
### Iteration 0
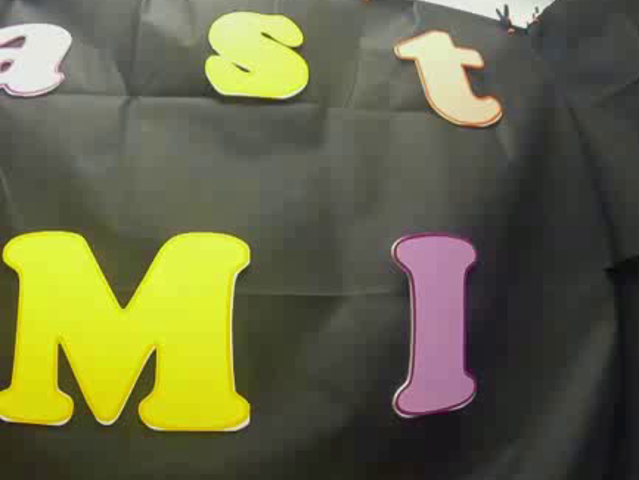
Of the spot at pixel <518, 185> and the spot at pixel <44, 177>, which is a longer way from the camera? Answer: the spot at pixel <518, 185>
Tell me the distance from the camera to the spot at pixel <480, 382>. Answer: about 70.6 cm
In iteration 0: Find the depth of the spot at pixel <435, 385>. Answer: about 68.0 cm
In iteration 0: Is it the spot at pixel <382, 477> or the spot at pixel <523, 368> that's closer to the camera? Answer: the spot at pixel <382, 477>

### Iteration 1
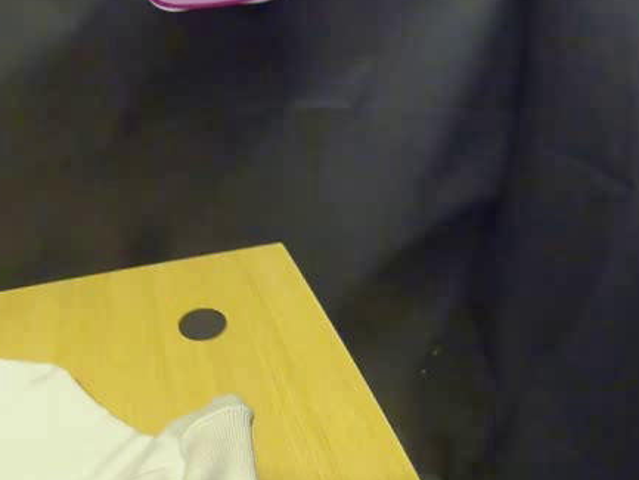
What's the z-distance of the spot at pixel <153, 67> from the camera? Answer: about 48.7 cm
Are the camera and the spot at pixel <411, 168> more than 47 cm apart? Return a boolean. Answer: true
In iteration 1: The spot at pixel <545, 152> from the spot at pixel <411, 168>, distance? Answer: about 20.1 cm
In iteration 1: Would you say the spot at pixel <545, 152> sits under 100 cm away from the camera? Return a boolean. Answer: true
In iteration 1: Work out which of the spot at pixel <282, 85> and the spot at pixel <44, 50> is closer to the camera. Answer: the spot at pixel <44, 50>
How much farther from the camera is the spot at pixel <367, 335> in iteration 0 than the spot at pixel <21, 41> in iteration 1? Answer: 26.5 cm
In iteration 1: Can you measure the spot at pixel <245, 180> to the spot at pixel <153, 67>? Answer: about 20.3 cm
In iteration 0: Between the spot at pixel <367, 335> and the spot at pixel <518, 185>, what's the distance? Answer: about 46.0 cm
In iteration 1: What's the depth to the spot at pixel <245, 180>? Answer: about 60.9 cm
